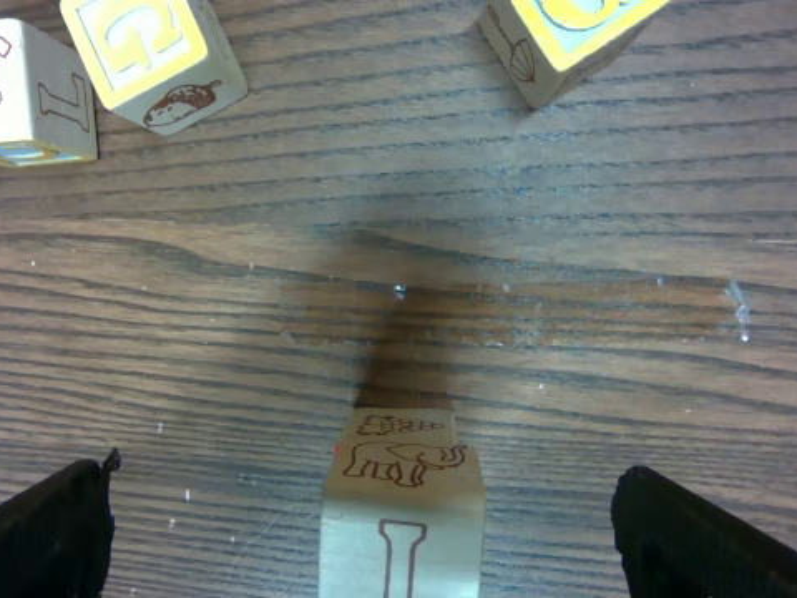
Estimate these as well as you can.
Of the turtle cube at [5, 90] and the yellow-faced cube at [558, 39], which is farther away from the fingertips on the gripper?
turtle cube
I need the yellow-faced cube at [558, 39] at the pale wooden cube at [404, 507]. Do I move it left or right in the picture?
left
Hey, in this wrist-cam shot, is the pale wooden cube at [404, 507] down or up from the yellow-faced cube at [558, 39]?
down
